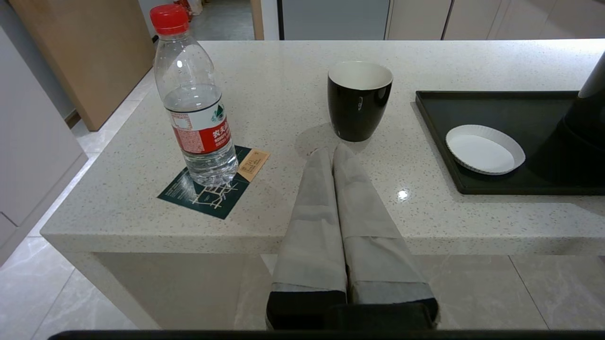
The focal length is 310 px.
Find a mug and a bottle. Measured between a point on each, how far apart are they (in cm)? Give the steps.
Mug: pixel (360, 79), depth ≈ 46.9 cm
Bottle: pixel (183, 67), depth ≈ 29.8 cm
Offset in the image plane ≈ 20.7 cm
Depth offset = 46.9 − 29.8 = 17.1 cm
Straight-line distance = √(offset in the image plane² + depth offset²) = √(20.7² + 17.1²) = 26.8 cm
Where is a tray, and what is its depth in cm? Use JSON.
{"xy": [559, 170], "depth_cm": 41.7}
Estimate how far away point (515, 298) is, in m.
1.120
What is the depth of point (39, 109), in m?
1.264
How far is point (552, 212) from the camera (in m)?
0.370
